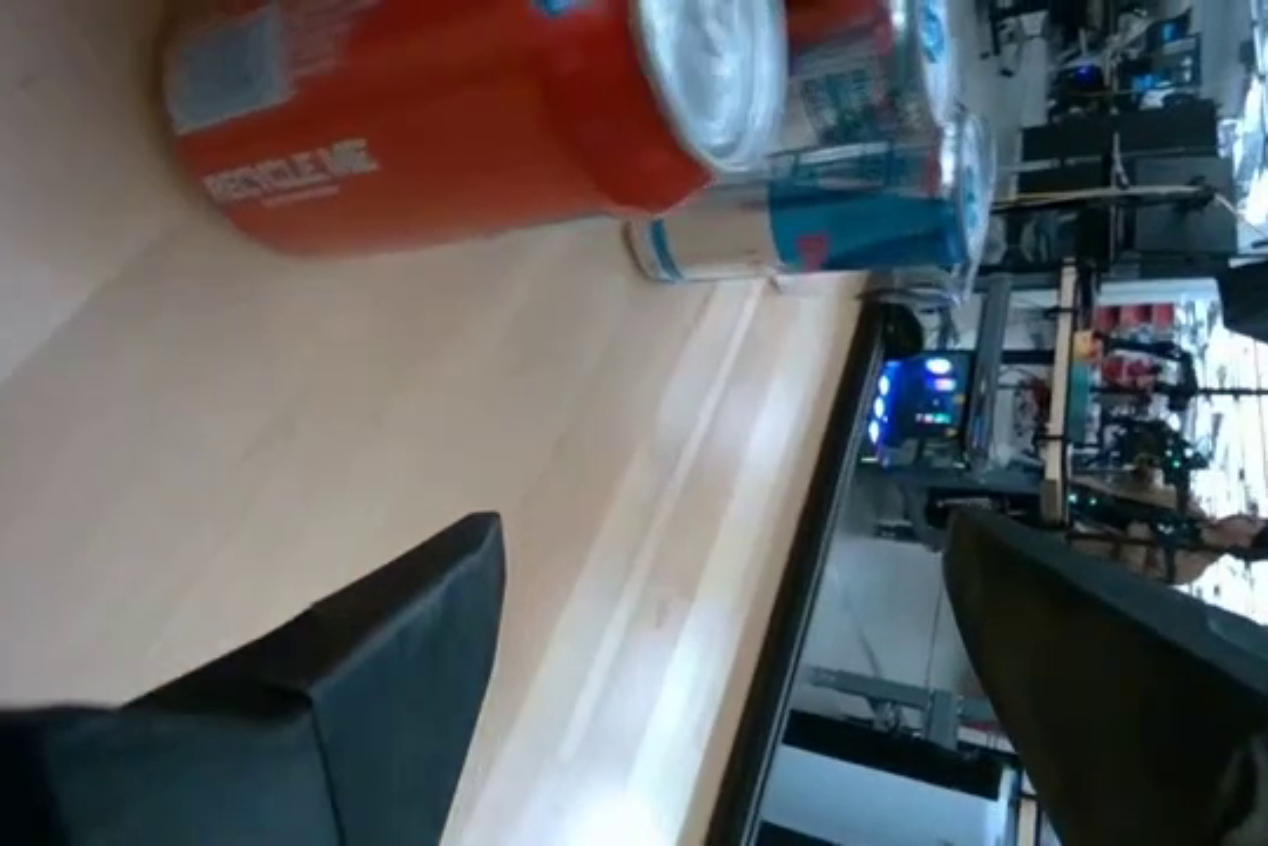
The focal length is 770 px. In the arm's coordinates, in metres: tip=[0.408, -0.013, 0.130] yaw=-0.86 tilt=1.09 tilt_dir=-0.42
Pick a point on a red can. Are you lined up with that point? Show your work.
Red can: pixel (393, 125)
Going straight down, the gripper lands at: (193, 509)
Error right in the image ~ -0.008 m (measured in the arm's xy plane; from this camera angle, the point appears right of the landing spot)
Error up in the image ~ 0.072 m
Image right, in the arm's axes = (cos(yaw), sin(yaw)) = (cos(-0.86), sin(-0.86)) = (0.652, -0.758)
Image up, in the arm's axes = (-sin(yaw), cos(yaw)) = (0.758, 0.652)
Move = error right * image right + error up * image up = -0.008 * (0.652, -0.758) + 0.072 * (0.758, 0.652) = (0.049, 0.053) m
Target = tip + move = (0.408, -0.013) + (0.049, 0.053) = (0.457, 0.040) m
Distance to move = sqrt(0.049**2 + 0.053**2) = 0.072 m
Lined up (within 0.02 m)? 0.072 >= 0.02, so no
